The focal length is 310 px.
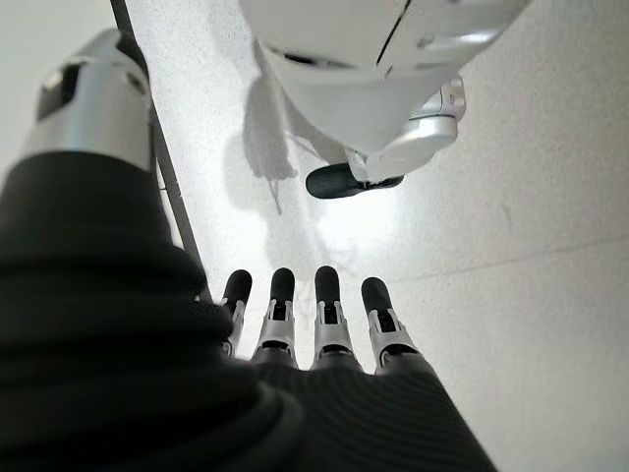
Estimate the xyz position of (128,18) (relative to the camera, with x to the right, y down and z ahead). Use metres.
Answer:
(-0.298, -0.361, 0.564)

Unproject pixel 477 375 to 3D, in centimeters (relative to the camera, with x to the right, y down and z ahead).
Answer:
(37.3, 31.8, 63.7)

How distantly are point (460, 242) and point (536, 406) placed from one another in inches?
14.37

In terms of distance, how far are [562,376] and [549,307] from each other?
0.467 ft

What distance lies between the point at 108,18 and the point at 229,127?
244 millimetres

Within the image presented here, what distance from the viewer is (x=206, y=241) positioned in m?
0.645

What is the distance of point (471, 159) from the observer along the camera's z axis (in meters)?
0.591

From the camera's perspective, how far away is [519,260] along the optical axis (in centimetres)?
60.8

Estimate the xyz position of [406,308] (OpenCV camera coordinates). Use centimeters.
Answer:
(23.2, 18.5, 63.6)

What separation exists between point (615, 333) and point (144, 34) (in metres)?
1.077

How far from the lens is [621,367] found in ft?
2.000

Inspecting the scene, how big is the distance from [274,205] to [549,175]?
1.706 feet

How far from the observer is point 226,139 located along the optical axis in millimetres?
619

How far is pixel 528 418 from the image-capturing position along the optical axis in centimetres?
63.2

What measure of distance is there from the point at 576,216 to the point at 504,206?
128 mm

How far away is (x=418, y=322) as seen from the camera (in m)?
0.637

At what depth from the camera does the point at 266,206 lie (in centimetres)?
63.1

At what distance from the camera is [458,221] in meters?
0.608
